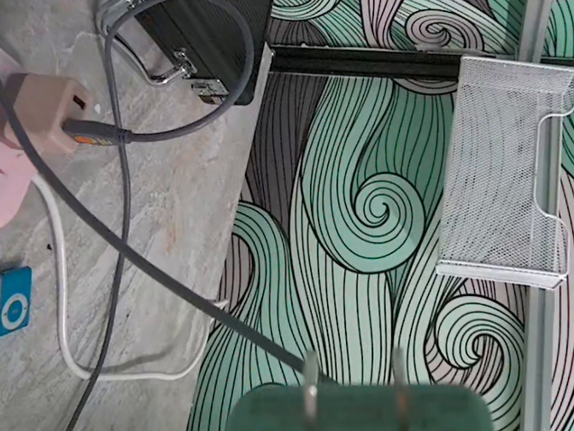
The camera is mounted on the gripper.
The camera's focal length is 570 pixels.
which farther the blue music player @ 8,301 vs the tan adapter @ 41,115: blue music player
the spot at 115,73 depth (m): 0.521
closer: the spot at 166,335 or the spot at 325,422: spot at 325,422
Euclidean the blue music player @ 8,301–the tan adapter @ 41,115 (m): 0.137
the spot at 493,343 z-depth (m): 0.719
line length the spot at 12,280 to the spot at 493,343 (m): 0.542
depth at the spot at 198,316 (m): 0.722
